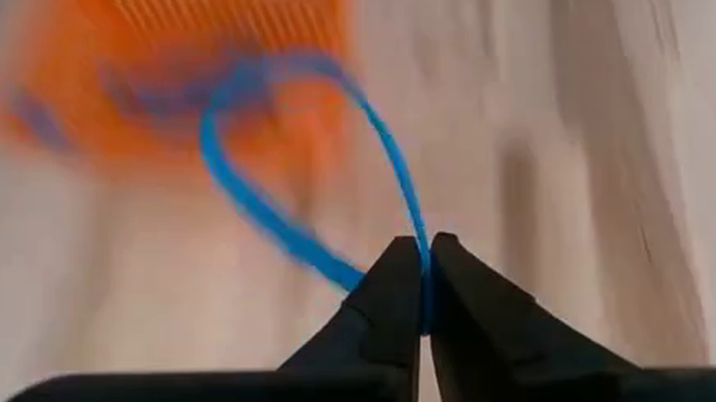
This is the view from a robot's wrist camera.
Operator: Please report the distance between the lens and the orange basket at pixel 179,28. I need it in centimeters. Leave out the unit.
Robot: 30
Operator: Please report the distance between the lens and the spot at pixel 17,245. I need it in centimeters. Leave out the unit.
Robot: 27
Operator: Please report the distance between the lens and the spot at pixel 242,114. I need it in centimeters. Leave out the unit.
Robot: 28
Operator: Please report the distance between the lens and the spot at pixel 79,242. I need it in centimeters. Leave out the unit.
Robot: 27
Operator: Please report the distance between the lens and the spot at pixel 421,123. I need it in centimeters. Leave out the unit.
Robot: 27
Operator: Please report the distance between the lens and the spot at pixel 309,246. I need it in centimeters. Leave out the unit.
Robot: 26
